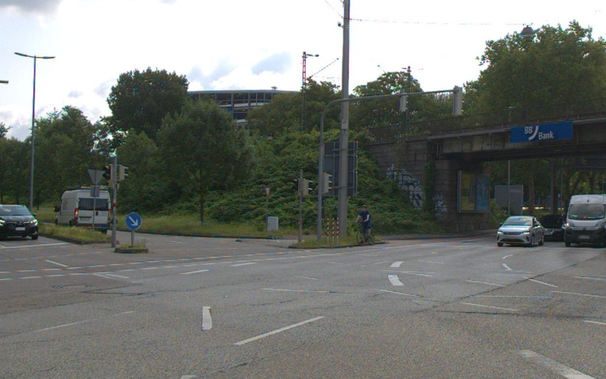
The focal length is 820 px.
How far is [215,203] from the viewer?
224 ft

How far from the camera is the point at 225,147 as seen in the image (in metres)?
57.5

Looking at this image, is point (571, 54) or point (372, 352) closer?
point (372, 352)

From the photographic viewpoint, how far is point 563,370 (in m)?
8.30

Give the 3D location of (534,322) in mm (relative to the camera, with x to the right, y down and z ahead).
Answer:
(3660, 2008, 12702)

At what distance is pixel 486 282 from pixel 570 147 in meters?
26.5

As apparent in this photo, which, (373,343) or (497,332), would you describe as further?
(497,332)

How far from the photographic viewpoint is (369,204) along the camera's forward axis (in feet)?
191

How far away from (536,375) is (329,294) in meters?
11.2

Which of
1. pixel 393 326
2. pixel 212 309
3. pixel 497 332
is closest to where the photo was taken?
pixel 497 332

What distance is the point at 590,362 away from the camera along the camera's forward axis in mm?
8745

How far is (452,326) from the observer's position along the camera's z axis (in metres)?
12.4

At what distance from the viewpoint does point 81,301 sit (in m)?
19.0

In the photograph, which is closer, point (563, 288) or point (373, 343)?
point (373, 343)

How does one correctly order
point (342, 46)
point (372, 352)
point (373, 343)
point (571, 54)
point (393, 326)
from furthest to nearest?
point (571, 54) > point (342, 46) > point (393, 326) > point (373, 343) > point (372, 352)

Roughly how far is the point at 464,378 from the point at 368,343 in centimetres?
287

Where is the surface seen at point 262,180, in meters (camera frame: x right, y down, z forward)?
(-3.25, -0.72, 67.02)

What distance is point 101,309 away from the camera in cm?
1696

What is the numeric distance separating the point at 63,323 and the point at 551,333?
8296mm

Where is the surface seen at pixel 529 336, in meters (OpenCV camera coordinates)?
(3.08, 1.91, 10.96)

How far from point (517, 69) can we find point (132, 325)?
6935 centimetres

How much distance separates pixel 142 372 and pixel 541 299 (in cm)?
1014

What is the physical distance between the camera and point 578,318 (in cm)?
1327
